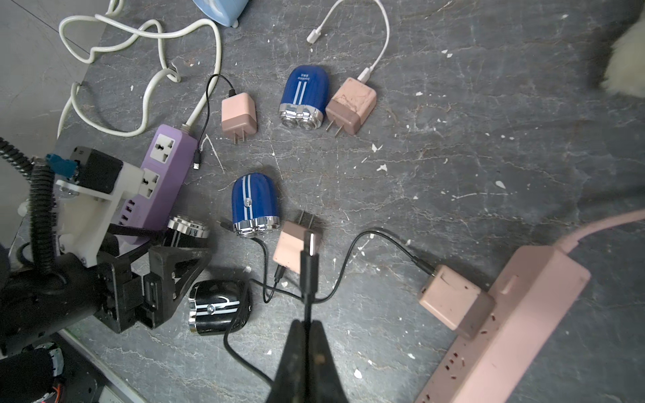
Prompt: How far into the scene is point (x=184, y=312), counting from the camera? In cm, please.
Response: It's 29.3 centimeters away.

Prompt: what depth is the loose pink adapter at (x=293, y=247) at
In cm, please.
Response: The depth is 24.1 centimeters.

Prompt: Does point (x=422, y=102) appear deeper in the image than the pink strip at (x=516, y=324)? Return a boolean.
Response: true

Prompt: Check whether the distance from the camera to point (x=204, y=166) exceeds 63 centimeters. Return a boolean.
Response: false

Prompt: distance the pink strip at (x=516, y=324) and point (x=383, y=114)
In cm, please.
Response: Just about 21.8 centimeters.

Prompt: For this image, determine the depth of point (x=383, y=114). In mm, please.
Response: Looks like 267 millimeters.

